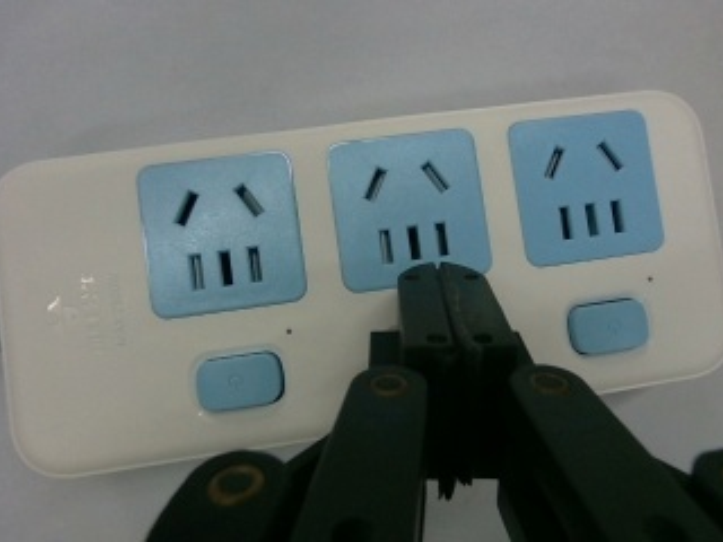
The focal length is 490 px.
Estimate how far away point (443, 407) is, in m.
0.08
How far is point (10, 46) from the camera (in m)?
0.14
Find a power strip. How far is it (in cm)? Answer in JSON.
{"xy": [199, 258], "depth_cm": 11.1}
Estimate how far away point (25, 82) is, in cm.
13.9
